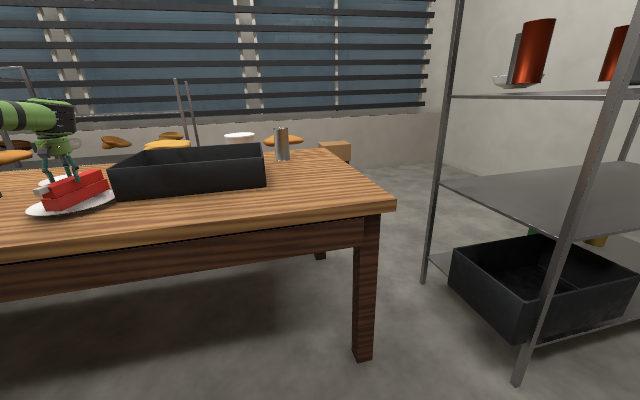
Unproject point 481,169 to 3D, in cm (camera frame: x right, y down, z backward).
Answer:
(235.1, -44.4, -392.8)

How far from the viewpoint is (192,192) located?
3.474 feet

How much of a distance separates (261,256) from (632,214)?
146.7cm

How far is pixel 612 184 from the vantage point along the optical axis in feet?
4.620

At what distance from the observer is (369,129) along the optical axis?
14.096 feet

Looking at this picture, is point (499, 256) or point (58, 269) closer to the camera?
point (58, 269)

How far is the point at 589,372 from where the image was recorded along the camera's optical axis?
1219 mm

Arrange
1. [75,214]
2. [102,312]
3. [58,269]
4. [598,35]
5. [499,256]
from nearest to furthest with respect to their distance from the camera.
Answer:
[58,269] < [75,214] < [499,256] < [102,312] < [598,35]

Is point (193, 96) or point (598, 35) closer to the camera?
point (598, 35)

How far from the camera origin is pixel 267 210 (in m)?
0.903

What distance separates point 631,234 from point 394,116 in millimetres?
2977

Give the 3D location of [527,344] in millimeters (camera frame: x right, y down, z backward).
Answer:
(831, 579, -1080)

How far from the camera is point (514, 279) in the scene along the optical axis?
142.4cm

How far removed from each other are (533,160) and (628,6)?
147.4 centimetres

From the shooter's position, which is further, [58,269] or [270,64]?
[270,64]

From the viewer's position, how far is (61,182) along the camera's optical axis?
0.918 m

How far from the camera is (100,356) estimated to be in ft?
4.497

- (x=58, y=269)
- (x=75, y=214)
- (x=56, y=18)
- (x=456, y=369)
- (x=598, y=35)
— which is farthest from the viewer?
(x=56, y=18)

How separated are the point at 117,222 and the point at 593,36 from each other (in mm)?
3905

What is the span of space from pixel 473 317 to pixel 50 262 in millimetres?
1876

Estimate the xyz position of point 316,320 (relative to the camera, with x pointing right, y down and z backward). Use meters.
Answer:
(-0.020, 0.690, -1.545)

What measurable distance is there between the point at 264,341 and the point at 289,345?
13.8 cm

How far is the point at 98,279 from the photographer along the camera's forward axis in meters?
0.827
